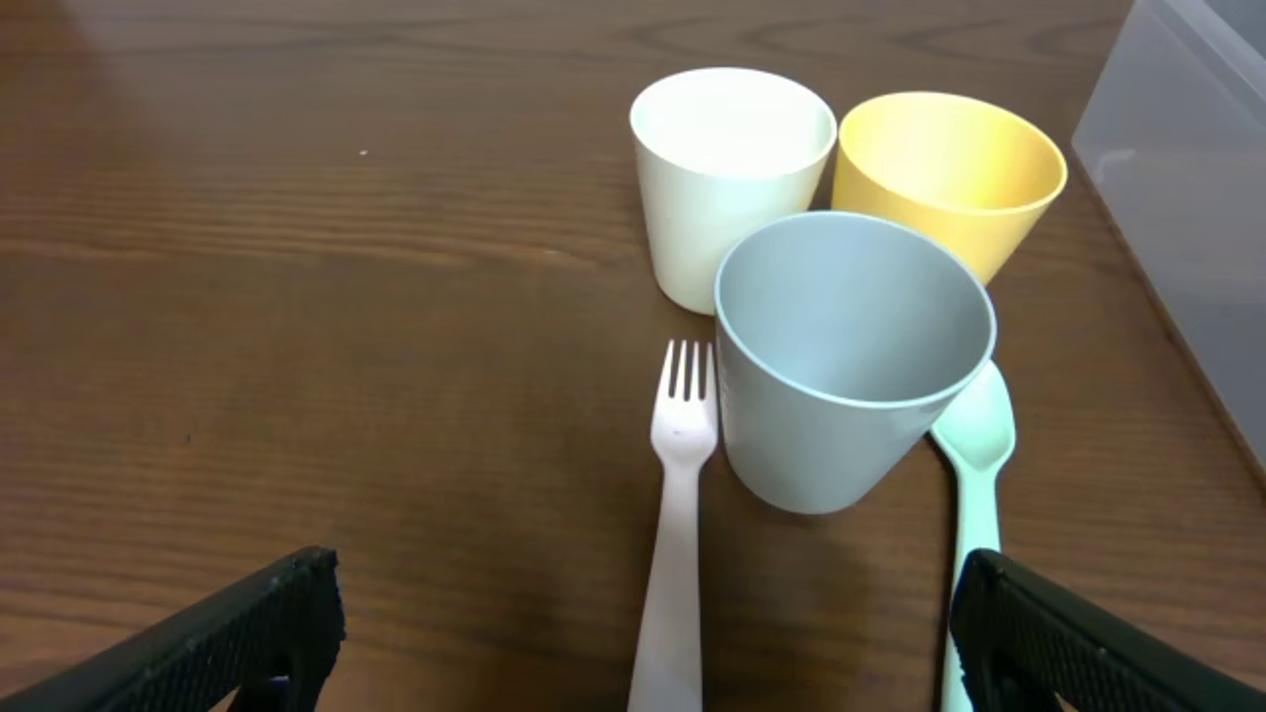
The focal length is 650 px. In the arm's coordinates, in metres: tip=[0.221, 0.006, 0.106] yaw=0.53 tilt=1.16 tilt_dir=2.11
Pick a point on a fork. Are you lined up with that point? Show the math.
Fork: pixel (683, 422)
Going straight down, the gripper lands: below the picture
Offset right in the picture ≈ 0.017 m
Offset up in the picture ≈ 0.107 m
Picture right, in the arm's axes = (cos(yaw), sin(yaw)) = (cos(0.53), sin(0.53)) = (0.863, 0.506)
Picture up, in the arm's axes = (-sin(yaw), cos(yaw)) = (-0.506, 0.863)
Move = offset right × picture right + offset up × picture up = 0.017 × (0.863, 0.506) + 0.107 × (-0.506, 0.863) = (-0.039, 0.101) m
Target = tip + move = (0.221, 0.006) + (-0.039, 0.101) = (0.182, 0.107) m
Distance to move = √((-0.039)² + 0.101²) = 0.108 m
Lined up (within 0.02 m)? 0.108 ≥ 0.02, so no
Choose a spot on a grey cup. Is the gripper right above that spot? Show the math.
Grey cup: pixel (855, 309)
Going straight down, the gripper lands: below the picture
Offset right in the picture ≈ 0.073 m
Offset up in the picture ≈ 0.119 m
Picture right, in the arm's axes = (cos(yaw), sin(yaw)) = (cos(0.53), sin(0.53)) = (0.863, 0.506)
Picture up, in the arm's axes = (-sin(yaw), cos(yaw)) = (-0.506, 0.863)
Move = offset right × picture right + offset up × picture up = 0.073 × (0.863, 0.506) + 0.119 × (-0.506, 0.863) = (0.003, 0.140) m
Target = tip + move = (0.221, 0.006) + (0.003, 0.140) = (0.224, 0.146) m
Distance to move = √(0.003² + 0.140²) = 0.140 m
Lined up (within 0.02 m)? 0.140 ≥ 0.02, so no
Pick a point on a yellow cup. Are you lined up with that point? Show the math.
Yellow cup: pixel (952, 169)
Going straight down, the gripper lands: below the picture
Offset right in the picture ≈ 0.126 m
Offset up in the picture ≈ 0.191 m
Picture right, in the arm's axes = (cos(yaw), sin(yaw)) = (cos(0.53), sin(0.53)) = (0.863, 0.506)
Picture up, in the arm's axes = (-sin(yaw), cos(yaw)) = (-0.506, 0.863)
Move = offset right × picture right + offset up × picture up = 0.126 × (0.863, 0.506) + 0.191 × (-0.506, 0.863) = (0.012, 0.229) m
Target = tip + move = (0.221, 0.006) + (0.012, 0.229) = (0.233, 0.235) m
Distance to move = √(0.012² + 0.229²) = 0.229 m
Lined up (within 0.02 m)? 0.229 ≥ 0.02, so no
